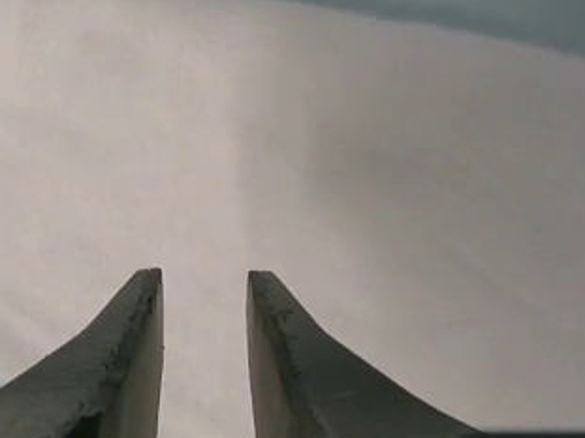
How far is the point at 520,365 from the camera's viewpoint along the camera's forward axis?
7.39 inches

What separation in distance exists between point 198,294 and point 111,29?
92mm

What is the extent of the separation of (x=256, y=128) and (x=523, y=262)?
8.2 cm

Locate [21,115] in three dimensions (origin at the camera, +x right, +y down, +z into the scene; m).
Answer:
(-0.103, -0.040, 0.272)

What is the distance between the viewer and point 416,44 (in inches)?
7.23

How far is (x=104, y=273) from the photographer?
0.27 meters

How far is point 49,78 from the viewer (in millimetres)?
259

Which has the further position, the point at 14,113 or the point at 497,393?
the point at 14,113

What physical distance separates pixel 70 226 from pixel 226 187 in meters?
0.08

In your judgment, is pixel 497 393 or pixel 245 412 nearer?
pixel 497 393

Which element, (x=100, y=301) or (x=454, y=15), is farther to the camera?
(x=100, y=301)

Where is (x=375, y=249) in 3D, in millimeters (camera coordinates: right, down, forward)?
(22, 8, 202)

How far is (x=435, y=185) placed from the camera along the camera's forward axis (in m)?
0.19

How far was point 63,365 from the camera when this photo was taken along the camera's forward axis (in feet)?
0.31

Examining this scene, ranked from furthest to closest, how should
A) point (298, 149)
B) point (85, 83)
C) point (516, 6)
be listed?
point (85, 83), point (298, 149), point (516, 6)

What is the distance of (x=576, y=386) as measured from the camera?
181mm

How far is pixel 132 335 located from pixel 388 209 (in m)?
0.10

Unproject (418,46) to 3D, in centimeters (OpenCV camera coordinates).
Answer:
(3.0, -4.2, 18.4)

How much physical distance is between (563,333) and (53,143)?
18.3 centimetres

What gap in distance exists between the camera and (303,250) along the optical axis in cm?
21.6

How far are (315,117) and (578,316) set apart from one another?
82 millimetres

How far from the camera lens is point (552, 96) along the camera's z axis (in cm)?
17.0

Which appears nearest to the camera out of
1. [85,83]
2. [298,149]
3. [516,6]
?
[516,6]
